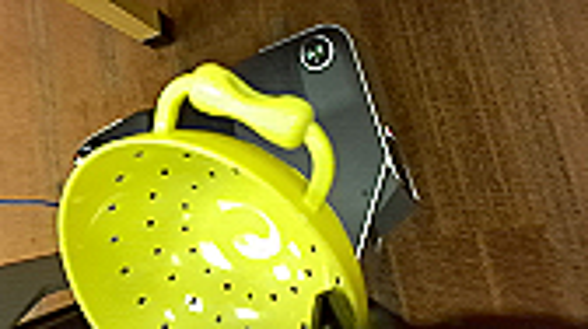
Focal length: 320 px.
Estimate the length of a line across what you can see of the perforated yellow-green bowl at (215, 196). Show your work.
True size: about 10.9 cm
Opposite edges: (64, 196), (323, 196)
Size in the image = 323 - 64 = 259 px
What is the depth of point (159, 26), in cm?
89.7
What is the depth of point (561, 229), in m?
0.62
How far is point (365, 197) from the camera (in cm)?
43.5
